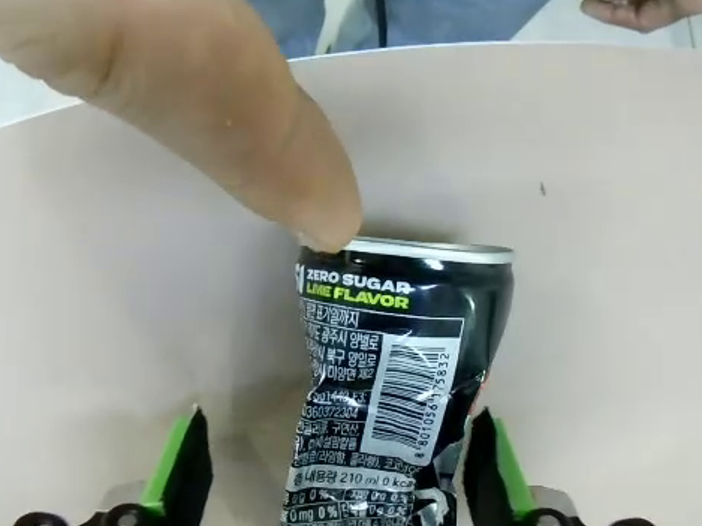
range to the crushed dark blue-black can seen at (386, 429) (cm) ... 11
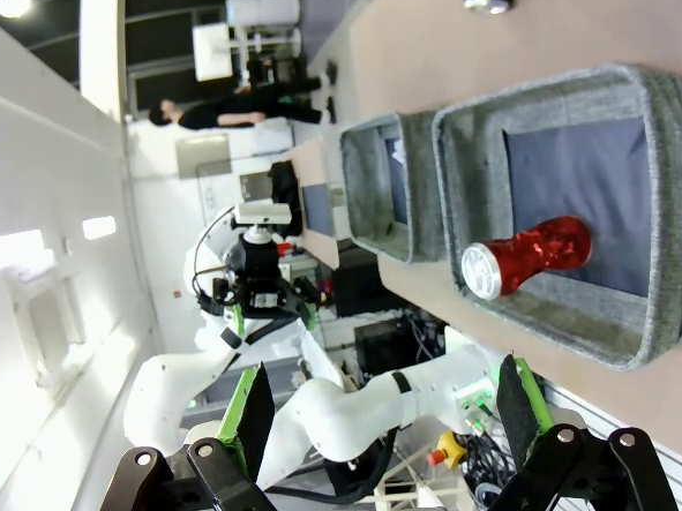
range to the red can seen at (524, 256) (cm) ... 34
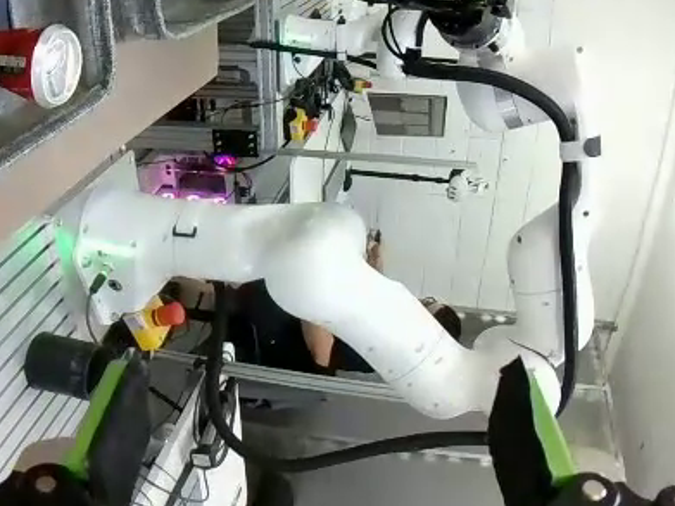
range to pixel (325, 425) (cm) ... 340
